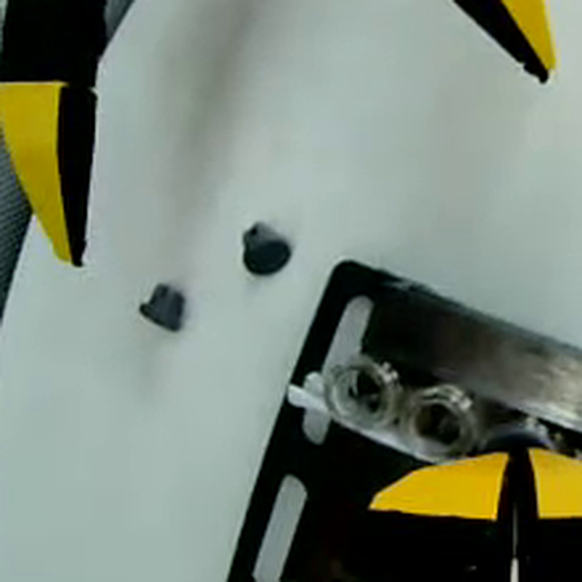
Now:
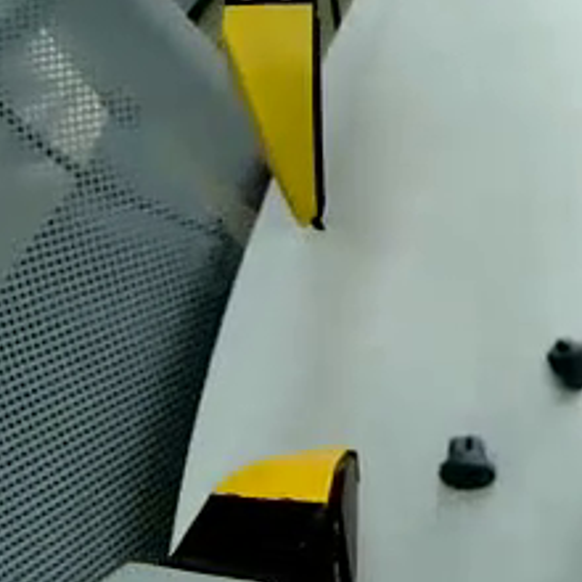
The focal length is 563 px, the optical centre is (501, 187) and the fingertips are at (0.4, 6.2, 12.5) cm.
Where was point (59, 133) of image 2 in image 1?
out of view
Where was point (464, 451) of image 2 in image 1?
[160, 298]
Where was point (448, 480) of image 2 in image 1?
[145, 317]
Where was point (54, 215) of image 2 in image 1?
out of view
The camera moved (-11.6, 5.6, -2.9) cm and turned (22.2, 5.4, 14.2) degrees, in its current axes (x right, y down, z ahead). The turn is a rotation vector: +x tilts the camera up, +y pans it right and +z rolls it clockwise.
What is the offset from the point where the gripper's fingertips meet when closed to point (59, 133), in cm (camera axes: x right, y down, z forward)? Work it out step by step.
Match in image 1: out of view, so can't triangulate
Depth by eye ≈ 19.1 cm
Right of the camera ≈ -19.5 cm
Down from the camera ≈ -2.4 cm
From the fingertips = (right, down, depth) − fingertips = (-19.5, -2.4, 19.1) − (0.4, 6.2, 12.5) = (-19.9, -8.6, 6.6) cm
Between the fingers? no
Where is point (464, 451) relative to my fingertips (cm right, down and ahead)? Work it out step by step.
Match in image 1: (160, 298)
Lens distortion: too large to triangulate
Depth by eye ≈ 17.1 cm
Right of the camera ≈ -1.2 cm
Down from the camera ≈ 8.7 cm
From the fingertips = (right, down, depth) − fingertips = (-1.2, 8.7, 17.1) − (0.4, 6.2, 12.5) = (-1.6, 2.5, 4.6) cm
Between the fingers? no
